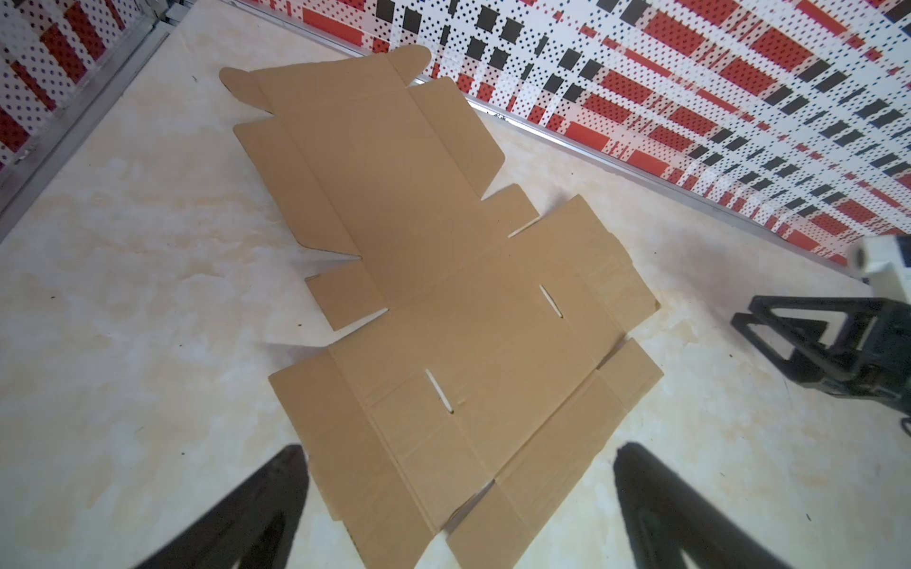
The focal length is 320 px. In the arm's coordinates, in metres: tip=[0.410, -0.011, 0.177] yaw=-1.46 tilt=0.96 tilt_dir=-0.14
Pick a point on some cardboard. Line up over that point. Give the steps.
Cardboard: at (476, 392)
Where the gripper would land: (384, 454)
Gap right in the image ≈ 0.073 m
Gap up in the image ≈ 0.044 m
Image right, in the arm's axes = (cos(yaw), sin(yaw)) = (cos(-1.46), sin(-1.46)) = (0.111, -0.994)
Image up, in the arm's axes = (-sin(yaw), cos(yaw)) = (0.994, 0.111)
Move = gap right × image right + gap up × image up = 0.073 × (0.111, -0.994) + 0.044 × (0.994, 0.111) = (0.052, -0.068) m
Goal = tip + move = (0.410, -0.011) + (0.052, -0.068) = (0.462, -0.079) m
Distance to move = √(0.052² + (-0.068)²) = 0.086 m
Lined up before the move (within 0.02 m)? 0.086 ≥ 0.02, so no
